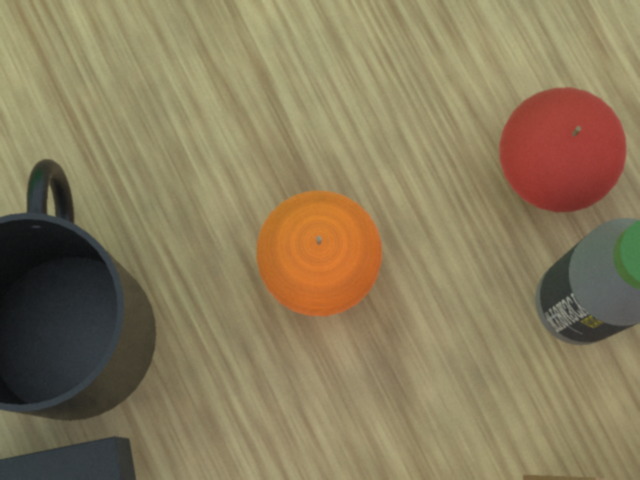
how far away is the spot at pixel [178, 86] from the camera in this shot
[centimetres] Answer: 66.9
Is it the spot at pixel [117, 348] or the mug at [66, 312] that's closer to the camera? Answer: spot at pixel [117, 348]
What distance is the spot at pixel [9, 332] from the camera at? [centimetres] Answer: 63.9
Find the distance between the spot at pixel [438, 288] and the camera. [centimetres] Answer: 64.7
Let me know the depth of the spot at pixel [575, 164]. [centimetres] Answer: 60.0
For this image, determine the depth of the spot at pixel [139, 304]. [centimetres] Answer: 59.1
Can you measure the mug at [66, 312] to the spot at pixel [139, 304]? [centimetres] Answer: 6.9
